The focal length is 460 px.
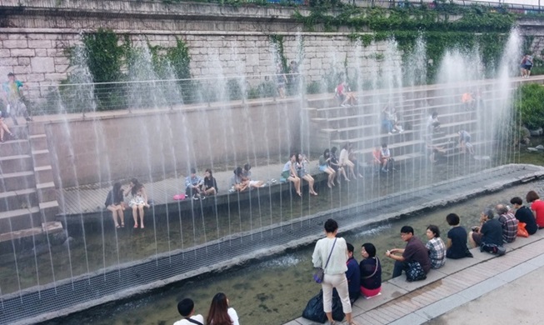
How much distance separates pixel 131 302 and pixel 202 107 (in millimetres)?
9718

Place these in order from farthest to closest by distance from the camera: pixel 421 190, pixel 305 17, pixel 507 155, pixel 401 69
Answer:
1. pixel 401 69
2. pixel 305 17
3. pixel 507 155
4. pixel 421 190

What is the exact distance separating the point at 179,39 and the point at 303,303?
1485cm

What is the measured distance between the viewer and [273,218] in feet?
35.5

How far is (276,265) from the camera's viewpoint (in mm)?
8211

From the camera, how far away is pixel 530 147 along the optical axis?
18922 millimetres

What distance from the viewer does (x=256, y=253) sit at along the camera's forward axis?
27.1 feet

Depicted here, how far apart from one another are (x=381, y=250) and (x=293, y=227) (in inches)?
76.1

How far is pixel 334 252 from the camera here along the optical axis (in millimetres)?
5426

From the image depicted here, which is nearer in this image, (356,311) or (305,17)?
(356,311)

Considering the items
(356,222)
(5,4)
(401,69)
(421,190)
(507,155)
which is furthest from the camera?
(401,69)

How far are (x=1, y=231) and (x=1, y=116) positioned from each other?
416 centimetres

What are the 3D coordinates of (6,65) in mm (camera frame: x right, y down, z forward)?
(-9000, -3287, 15430)

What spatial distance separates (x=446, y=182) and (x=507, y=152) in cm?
697

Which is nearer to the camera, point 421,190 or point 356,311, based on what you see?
point 356,311

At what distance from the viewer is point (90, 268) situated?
8.36 metres

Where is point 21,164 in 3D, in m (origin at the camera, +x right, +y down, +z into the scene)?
(-6.11, 0.05, 11.11)

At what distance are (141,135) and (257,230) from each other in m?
6.59

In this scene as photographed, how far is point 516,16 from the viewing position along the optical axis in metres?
32.3

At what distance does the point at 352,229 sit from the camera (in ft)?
31.1

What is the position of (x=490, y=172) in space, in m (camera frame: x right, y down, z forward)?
(6.64, 0.32, 13.86)

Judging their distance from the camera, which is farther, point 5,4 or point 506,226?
point 5,4

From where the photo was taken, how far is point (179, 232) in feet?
33.2
